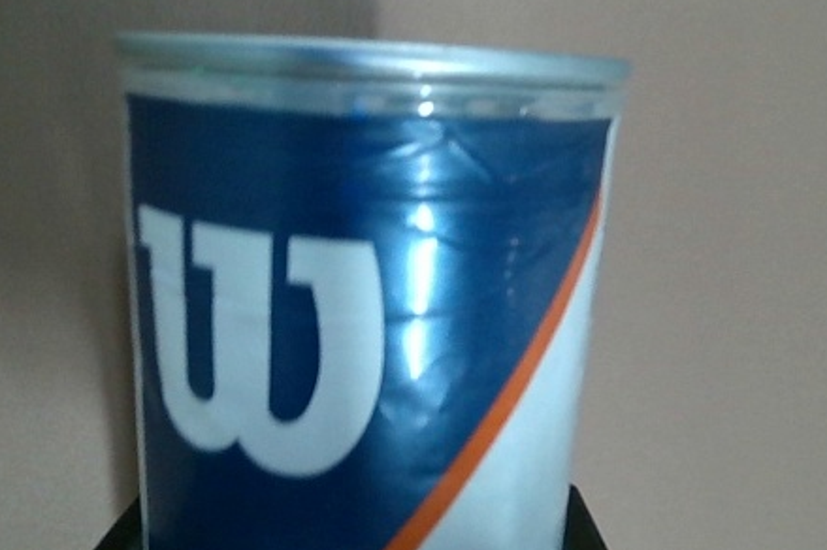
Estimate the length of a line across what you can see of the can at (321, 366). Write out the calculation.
Actual span ≈ 7.2 cm
Edge pixels: (138, 366), (583, 366)
Span in the image = 583 - 138 = 445 px
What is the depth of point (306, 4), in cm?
19.9
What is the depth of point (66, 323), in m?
0.189
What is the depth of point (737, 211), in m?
0.243
